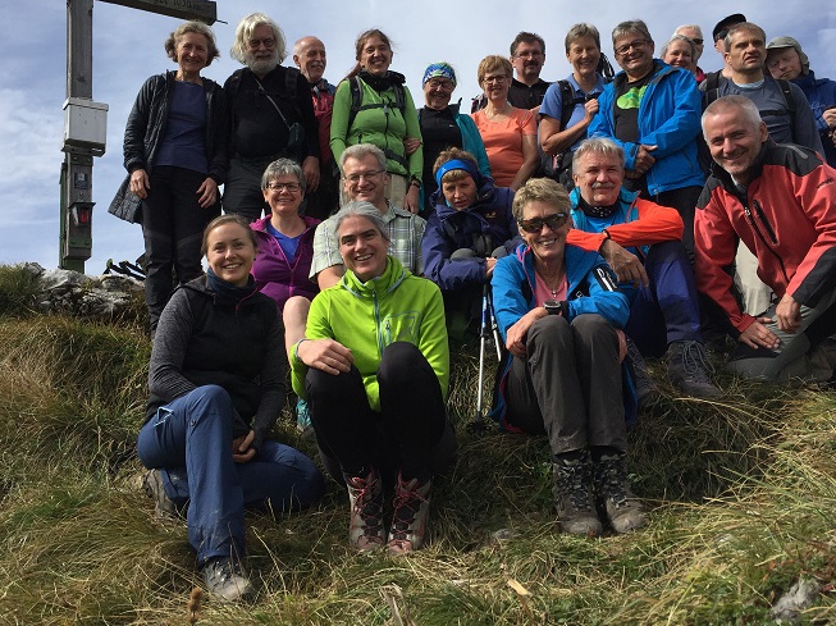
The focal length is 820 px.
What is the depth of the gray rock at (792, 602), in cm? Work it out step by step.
Edge pixels: (775, 620), (817, 581)
Actual size ≈ 17.6 cm
Apparent size = √((817 - 775)² + (620 - 581)²) = 57 px
Depth = focal length × actual size / apparent size = 820 × 17.6 / 57 = 253.2 cm
